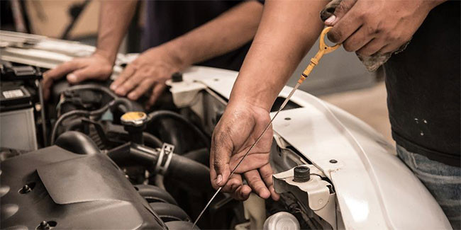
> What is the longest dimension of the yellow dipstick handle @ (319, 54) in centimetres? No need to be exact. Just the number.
10
